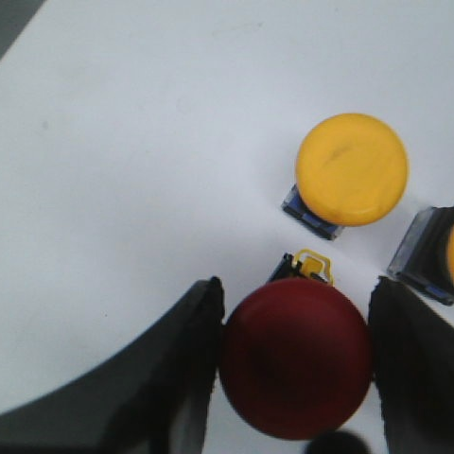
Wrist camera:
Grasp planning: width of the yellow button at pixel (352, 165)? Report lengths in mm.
38
